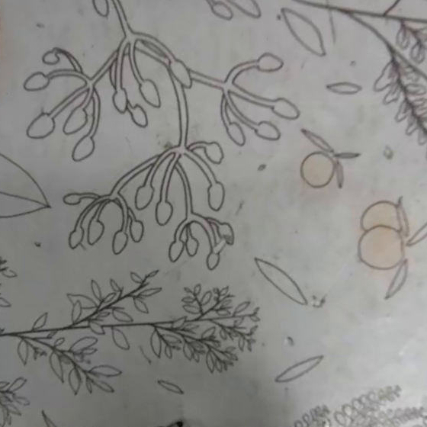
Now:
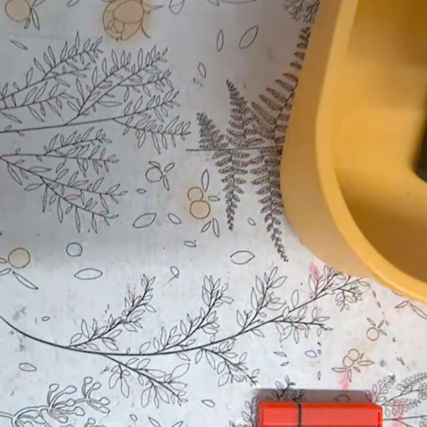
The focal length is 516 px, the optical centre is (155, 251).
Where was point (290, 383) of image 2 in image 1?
out of view
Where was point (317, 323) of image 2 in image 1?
out of view
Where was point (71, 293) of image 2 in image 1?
out of view
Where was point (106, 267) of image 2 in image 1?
out of view
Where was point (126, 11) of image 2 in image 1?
out of view
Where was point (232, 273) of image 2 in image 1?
out of view
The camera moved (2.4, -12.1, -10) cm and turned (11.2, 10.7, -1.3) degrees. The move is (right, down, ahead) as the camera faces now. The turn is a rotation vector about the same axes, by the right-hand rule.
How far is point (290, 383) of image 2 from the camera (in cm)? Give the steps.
Match in image 1: out of view, so can't triangulate
Depth ≈ 22.6 cm
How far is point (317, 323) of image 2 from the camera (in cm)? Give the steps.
Match in image 1: out of view, so can't triangulate
Depth ≈ 22.9 cm
